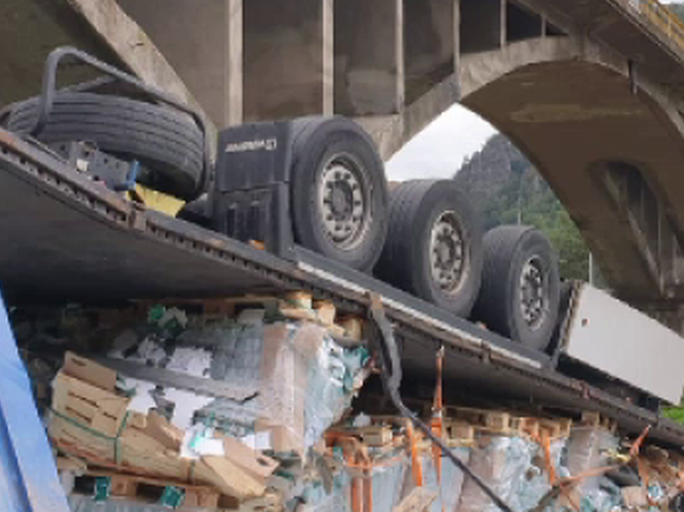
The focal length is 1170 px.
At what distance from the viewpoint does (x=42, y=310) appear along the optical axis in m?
6.16

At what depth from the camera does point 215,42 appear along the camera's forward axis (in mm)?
10721

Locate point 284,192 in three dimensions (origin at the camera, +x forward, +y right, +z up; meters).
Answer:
(5.83, -0.27, 0.31)

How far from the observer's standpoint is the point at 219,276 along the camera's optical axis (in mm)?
5242

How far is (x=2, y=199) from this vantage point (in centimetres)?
444

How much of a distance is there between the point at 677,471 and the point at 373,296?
4.66 meters

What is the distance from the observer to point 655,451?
955cm

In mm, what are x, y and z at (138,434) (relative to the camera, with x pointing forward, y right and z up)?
(4931, -841, -746)

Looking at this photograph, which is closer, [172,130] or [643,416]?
[172,130]

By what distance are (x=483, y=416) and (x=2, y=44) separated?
5.18 m

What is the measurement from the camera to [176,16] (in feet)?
36.1

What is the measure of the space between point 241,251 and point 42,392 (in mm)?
1088

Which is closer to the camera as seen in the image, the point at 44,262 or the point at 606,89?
the point at 44,262

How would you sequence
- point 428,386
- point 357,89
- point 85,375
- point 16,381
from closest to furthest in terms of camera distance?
point 16,381
point 85,375
point 428,386
point 357,89

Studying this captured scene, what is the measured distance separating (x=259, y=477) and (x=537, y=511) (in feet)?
11.3

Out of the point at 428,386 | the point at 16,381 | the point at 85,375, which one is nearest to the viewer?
the point at 16,381

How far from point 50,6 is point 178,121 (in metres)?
4.07

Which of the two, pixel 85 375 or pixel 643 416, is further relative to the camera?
pixel 643 416

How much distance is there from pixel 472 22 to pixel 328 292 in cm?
1234

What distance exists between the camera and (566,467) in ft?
27.1

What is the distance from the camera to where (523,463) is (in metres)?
7.54

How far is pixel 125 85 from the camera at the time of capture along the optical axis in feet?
20.1

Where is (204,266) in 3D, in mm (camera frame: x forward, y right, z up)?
(5088, -585, -50)
